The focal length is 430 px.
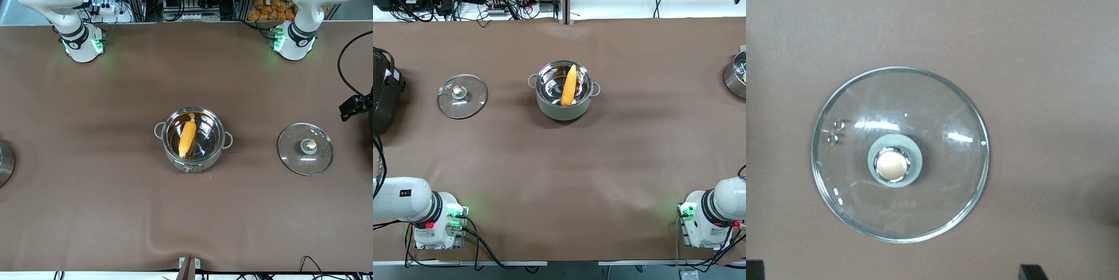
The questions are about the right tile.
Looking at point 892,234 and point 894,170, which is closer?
point 894,170

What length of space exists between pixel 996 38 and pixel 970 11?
4.8 centimetres

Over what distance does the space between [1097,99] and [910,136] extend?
9.80 inches

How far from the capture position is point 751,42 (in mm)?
570

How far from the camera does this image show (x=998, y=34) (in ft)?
1.826

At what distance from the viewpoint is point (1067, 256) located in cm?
59.5

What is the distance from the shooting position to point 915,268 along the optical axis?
0.606m

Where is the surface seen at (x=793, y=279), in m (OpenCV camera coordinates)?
(-0.200, 0.200, 0.617)

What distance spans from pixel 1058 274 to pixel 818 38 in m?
0.457

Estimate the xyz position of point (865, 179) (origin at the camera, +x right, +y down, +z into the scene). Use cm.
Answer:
(-9.2, 5.4, 59.1)

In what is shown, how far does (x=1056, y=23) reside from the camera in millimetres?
552

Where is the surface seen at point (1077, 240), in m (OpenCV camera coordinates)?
(0.195, 0.136, 0.591)

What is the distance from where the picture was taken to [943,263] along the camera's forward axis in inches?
23.76

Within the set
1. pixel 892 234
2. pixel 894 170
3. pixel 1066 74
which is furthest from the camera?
pixel 892 234

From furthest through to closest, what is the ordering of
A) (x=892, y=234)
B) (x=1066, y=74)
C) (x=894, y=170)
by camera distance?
1. (x=892, y=234)
2. (x=1066, y=74)
3. (x=894, y=170)

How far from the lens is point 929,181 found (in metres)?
0.587

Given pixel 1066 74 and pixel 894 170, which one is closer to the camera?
pixel 894 170

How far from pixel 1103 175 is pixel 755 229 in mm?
487

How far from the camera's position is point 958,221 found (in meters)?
0.590

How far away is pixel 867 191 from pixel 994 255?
19.6 cm

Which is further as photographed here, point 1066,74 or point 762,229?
point 762,229

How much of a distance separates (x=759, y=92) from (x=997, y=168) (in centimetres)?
33.9

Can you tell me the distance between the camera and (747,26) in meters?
0.567
